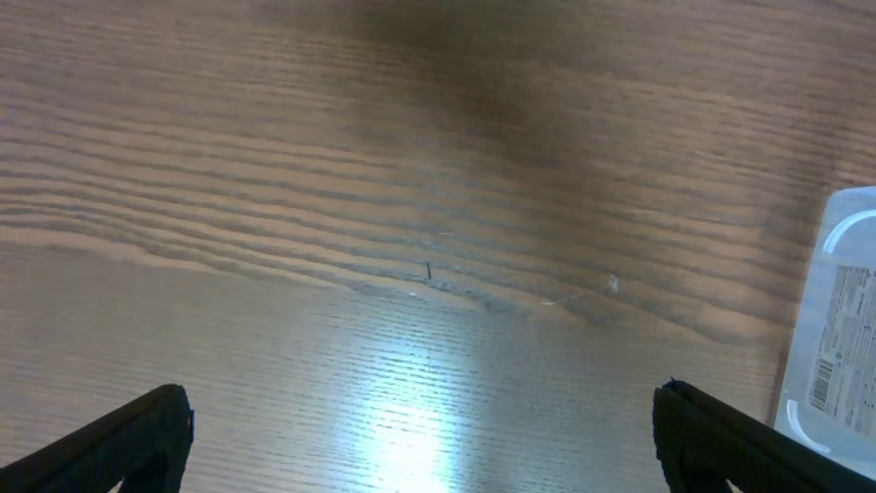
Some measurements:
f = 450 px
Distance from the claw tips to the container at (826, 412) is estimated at 25cm.
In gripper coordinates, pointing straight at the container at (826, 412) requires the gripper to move down.
